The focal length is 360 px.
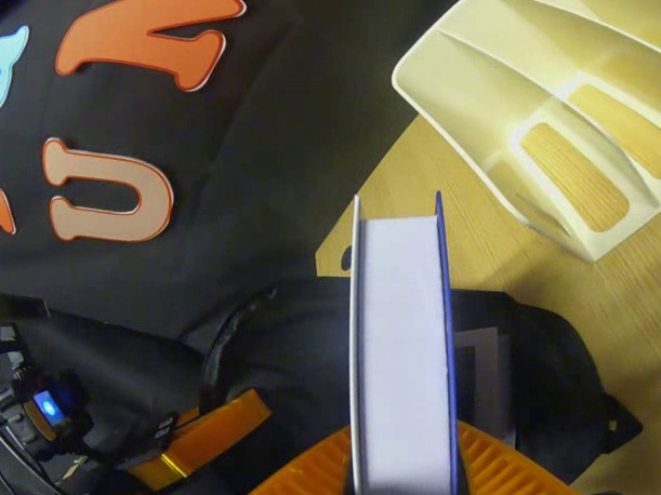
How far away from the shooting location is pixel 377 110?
58.7 cm

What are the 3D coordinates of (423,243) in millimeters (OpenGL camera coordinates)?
(34, 2, -126)

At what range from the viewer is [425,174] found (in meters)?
0.54

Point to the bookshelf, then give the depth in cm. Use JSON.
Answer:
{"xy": [597, 69], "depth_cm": 26.0}

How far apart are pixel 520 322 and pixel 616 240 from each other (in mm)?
126

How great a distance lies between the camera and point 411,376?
4.04 inches

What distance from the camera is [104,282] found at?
0.78 m

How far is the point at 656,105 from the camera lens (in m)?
0.20

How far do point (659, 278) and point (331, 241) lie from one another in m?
0.69

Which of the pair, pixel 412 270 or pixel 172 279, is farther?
pixel 172 279

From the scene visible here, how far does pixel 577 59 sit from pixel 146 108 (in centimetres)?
61.2

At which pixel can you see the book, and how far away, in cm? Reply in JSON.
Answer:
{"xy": [401, 396], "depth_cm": 10.0}

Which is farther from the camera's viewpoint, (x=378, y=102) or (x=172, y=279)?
(x=172, y=279)

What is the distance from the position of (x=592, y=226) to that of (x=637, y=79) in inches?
8.20

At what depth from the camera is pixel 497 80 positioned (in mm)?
312

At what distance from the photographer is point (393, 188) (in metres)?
0.63

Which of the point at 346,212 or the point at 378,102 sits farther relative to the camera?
the point at 346,212

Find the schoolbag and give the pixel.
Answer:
(531,373)

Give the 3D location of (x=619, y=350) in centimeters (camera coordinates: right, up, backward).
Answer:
(23.4, -9.1, -19.9)

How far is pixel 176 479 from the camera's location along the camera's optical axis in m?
0.12
